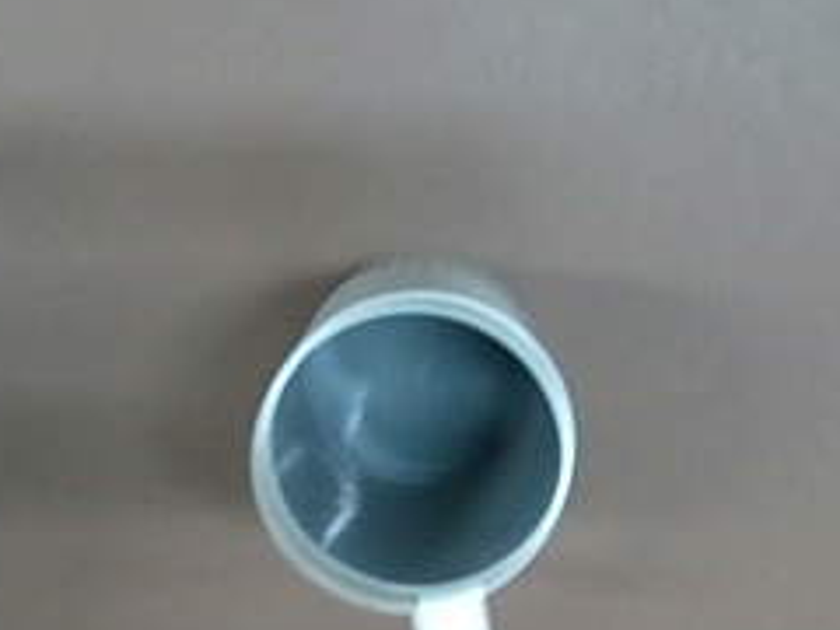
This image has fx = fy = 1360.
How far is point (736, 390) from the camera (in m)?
0.447
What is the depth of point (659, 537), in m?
0.457
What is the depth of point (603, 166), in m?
0.430
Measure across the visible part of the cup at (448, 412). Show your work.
Actual span ≈ 9.0 cm
Edges: (327, 588), (520, 309)
Span in pixels = sqrt((520 - 327)^2 + (588 - 309)^2) = 339 px
